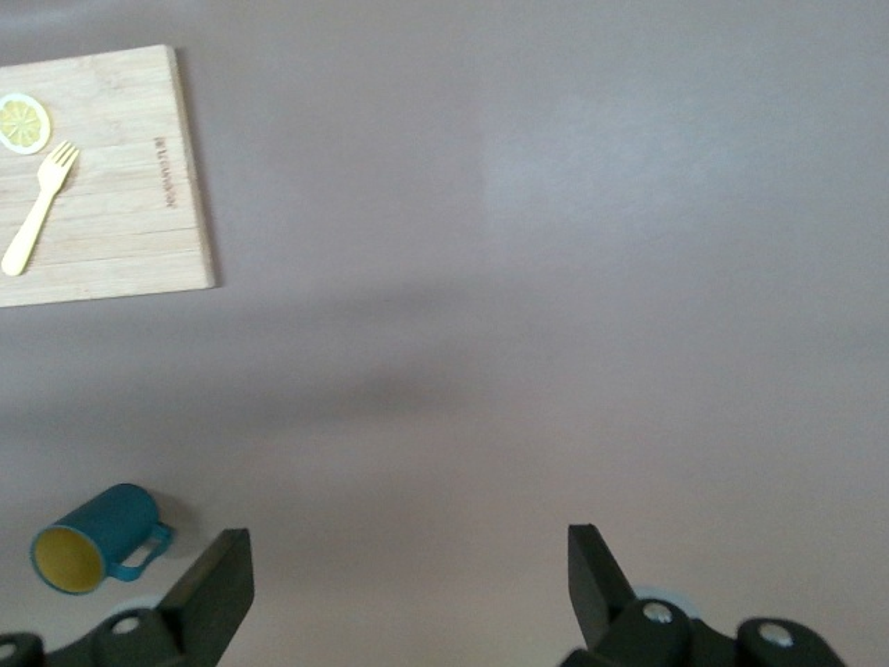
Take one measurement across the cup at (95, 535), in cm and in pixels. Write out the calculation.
Actual size ~ 9.2 cm
Edge pixels: (77, 507), (122, 579)
Size in pixels = sqrt((122 - 77)**2 + (579 - 507)**2) = 85 px
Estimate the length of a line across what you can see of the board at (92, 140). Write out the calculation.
Actual size ~ 23.6 cm
Edge pixels: (85, 56), (107, 296)
Size in pixels = sqrt((107 - 85)**2 + (296 - 56)**2) = 241 px
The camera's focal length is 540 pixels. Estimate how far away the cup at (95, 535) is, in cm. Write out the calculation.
Depth = focal length * actual size / size in pixels = 540 * 9.2 / 85 = 58.4 cm
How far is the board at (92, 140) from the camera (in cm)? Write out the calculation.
Depth = focal length * actual size / size in pixels = 540 * 23.6 / 241 = 52.9 cm
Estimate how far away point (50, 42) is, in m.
0.540
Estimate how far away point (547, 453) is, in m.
0.566
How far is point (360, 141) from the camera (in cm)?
52.4
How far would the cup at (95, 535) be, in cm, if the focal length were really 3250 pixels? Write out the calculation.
Depth = focal length * actual size / size in pixels = 3250 * 9.2 / 85 = 351.8 cm
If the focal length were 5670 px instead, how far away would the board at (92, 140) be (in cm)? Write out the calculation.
Depth = focal length * actual size / size in pixels = 5670 * 23.6 / 241 = 555.2 cm
